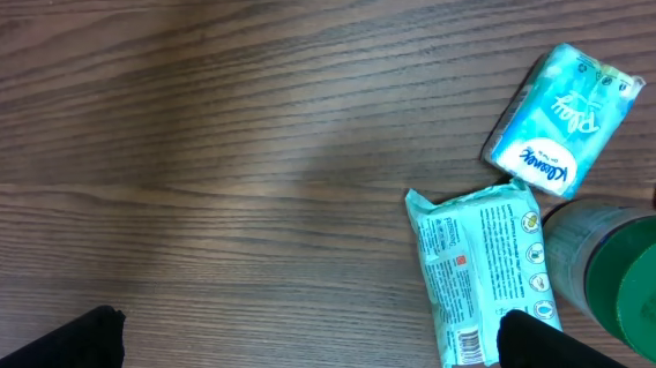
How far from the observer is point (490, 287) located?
0.229m

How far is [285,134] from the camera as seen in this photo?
254mm

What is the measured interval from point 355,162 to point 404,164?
0.107 ft

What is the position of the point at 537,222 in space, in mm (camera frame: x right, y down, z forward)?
(120, 22, 216)

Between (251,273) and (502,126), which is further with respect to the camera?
(251,273)

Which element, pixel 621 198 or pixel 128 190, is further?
pixel 128 190

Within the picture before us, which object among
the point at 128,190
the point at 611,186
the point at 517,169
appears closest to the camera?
the point at 517,169

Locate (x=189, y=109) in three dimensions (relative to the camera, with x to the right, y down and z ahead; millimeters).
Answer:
(-96, -52, 258)

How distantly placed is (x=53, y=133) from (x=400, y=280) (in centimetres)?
27.3

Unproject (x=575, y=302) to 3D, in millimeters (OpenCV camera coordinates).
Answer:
(135, 65, 204)

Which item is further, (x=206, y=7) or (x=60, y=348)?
(x=206, y=7)

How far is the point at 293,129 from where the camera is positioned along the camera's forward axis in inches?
9.96

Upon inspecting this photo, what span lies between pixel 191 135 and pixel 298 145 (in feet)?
0.251

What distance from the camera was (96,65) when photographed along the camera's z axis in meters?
0.262

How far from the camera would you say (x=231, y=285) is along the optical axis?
27.0 centimetres

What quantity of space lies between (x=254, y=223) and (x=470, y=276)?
145 mm

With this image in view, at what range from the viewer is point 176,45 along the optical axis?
0.254 meters

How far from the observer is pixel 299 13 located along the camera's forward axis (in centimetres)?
24.4

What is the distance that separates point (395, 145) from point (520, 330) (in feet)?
0.564

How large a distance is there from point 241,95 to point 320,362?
0.651ft

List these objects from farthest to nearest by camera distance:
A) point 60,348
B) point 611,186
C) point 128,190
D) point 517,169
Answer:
point 128,190
point 611,186
point 517,169
point 60,348

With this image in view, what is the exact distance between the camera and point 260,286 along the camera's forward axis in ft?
0.877

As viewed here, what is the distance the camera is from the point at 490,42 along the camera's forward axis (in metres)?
0.235
